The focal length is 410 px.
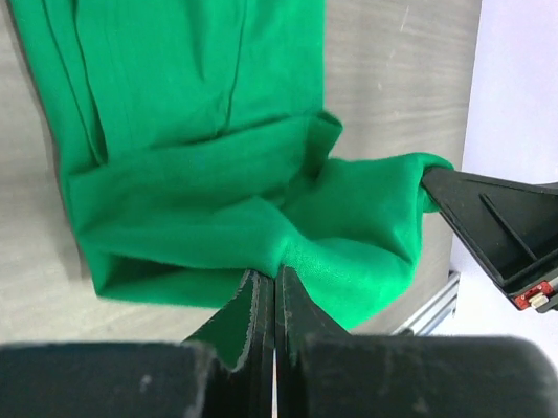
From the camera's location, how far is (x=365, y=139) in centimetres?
41.1

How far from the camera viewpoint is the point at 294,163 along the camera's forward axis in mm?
313

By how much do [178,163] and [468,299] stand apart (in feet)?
2.124

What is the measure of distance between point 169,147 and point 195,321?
122 mm

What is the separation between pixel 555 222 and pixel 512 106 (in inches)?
17.46

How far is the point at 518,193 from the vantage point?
243 millimetres

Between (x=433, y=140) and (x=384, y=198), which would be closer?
(x=384, y=198)

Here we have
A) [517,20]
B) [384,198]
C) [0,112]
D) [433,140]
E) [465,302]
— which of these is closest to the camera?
[0,112]

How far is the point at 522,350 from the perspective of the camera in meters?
0.033

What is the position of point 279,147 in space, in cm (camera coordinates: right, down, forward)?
(0.0, -4.5, 30.0)

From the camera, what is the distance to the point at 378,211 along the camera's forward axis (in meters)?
0.234

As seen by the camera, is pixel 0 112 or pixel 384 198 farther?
pixel 384 198

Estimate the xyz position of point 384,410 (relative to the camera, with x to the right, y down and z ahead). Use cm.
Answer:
(0.8, 1.5, 3.0)

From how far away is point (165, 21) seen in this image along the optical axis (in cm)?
22.3

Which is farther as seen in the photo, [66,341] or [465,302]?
[465,302]

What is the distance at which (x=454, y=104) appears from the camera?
1.884 feet

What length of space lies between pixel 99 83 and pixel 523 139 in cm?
60.8

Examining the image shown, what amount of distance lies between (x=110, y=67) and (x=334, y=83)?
203 millimetres

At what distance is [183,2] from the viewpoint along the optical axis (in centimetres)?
22.8

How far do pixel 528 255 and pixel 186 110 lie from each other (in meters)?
0.217

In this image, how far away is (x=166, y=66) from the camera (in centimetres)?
22.8

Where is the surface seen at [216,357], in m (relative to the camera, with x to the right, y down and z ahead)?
(-0.006, 0.014, 0.038)

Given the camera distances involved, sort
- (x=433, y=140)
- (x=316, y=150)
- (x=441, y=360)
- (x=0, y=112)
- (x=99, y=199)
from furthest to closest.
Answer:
1. (x=433, y=140)
2. (x=316, y=150)
3. (x=99, y=199)
4. (x=0, y=112)
5. (x=441, y=360)
